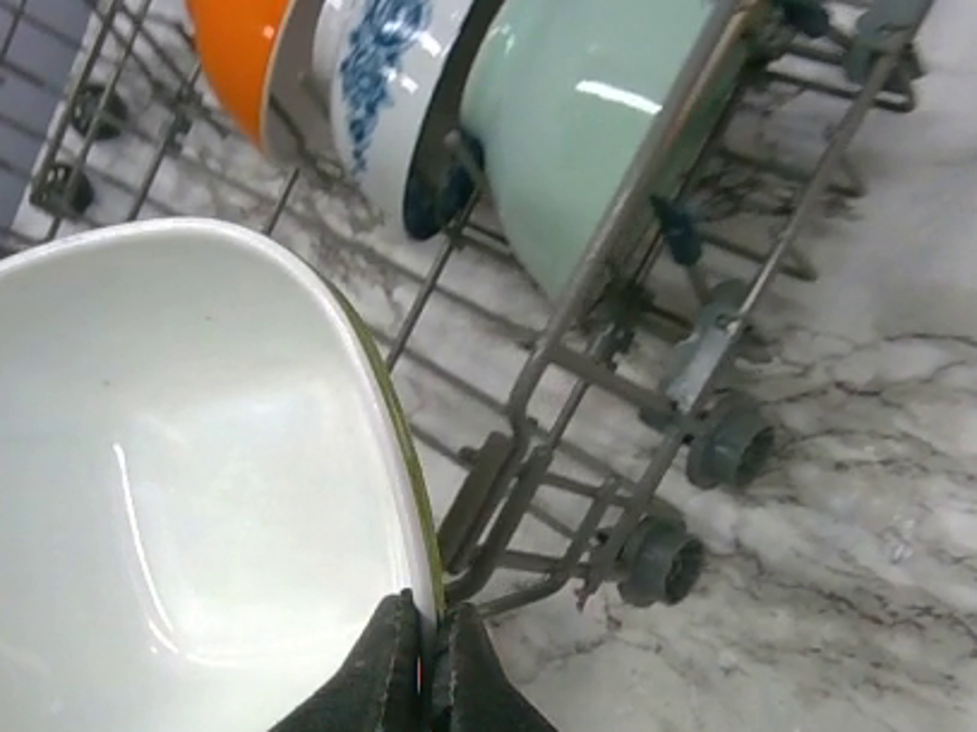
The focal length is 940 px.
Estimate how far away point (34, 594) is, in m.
0.184
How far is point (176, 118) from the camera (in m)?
0.535
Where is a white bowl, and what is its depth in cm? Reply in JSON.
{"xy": [142, 483], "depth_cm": 19.1}
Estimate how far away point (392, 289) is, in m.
0.445
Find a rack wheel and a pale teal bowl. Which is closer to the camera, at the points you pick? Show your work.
Rack wheel: pixel (666, 555), depth ≈ 31.4 cm
Pale teal bowl: pixel (591, 39), depth ≈ 24.1 cm
Depths: 24.1 < 31.4
Answer: pale teal bowl
